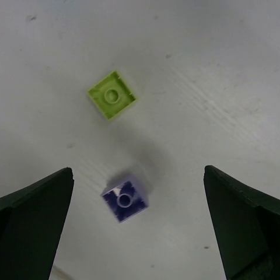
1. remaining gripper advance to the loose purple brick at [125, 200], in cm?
Around 1.2 centimetres to go.
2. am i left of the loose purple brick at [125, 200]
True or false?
false
